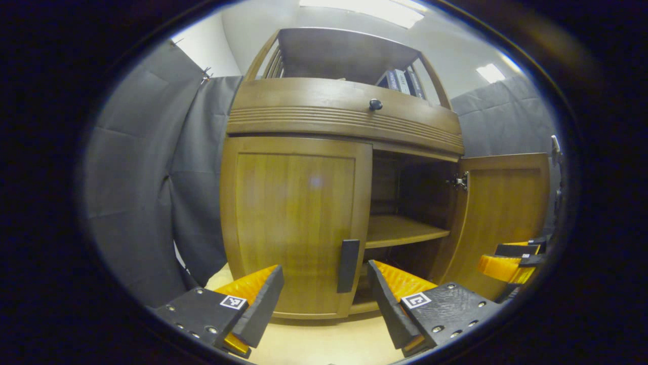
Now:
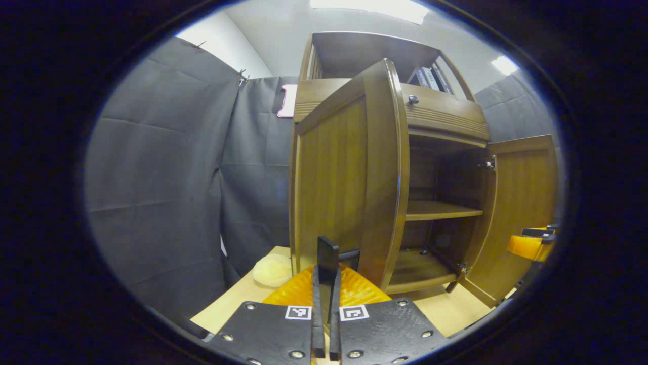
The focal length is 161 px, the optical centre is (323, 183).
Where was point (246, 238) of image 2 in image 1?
[201, 250]
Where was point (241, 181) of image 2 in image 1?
[191, 188]
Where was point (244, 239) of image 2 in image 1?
[199, 251]
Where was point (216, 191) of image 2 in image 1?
[166, 200]
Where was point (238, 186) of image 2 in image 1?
[188, 194]
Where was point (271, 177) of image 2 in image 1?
hidden
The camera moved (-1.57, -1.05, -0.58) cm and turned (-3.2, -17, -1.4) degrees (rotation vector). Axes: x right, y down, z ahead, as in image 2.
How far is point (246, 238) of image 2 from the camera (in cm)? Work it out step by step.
In image 1: (201, 250)
Lens distortion: too large to triangulate
Depth ≈ 85.6 cm
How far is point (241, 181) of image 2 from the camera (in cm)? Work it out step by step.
In image 1: (191, 188)
Lens distortion: too large to triangulate
Depth ≈ 84.4 cm
